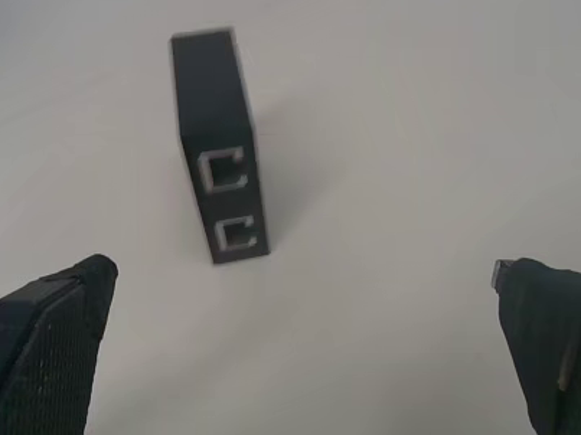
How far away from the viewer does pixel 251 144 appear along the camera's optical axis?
154 mm

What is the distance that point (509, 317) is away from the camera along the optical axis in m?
0.10

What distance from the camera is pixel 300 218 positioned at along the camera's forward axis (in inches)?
7.75

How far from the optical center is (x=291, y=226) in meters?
0.20

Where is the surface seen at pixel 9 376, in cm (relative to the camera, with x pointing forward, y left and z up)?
(6.2, 3.2, -1.8)

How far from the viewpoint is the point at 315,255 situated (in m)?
0.19

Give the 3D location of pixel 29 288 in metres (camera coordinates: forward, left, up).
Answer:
(0.079, 0.037, -0.010)

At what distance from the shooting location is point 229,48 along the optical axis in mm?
171

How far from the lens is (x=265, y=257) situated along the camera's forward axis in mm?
188

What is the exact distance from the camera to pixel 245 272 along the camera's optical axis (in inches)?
7.23

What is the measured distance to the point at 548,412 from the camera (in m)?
0.08

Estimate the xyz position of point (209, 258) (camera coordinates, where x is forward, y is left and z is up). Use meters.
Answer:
(0.189, 0.027, -0.014)
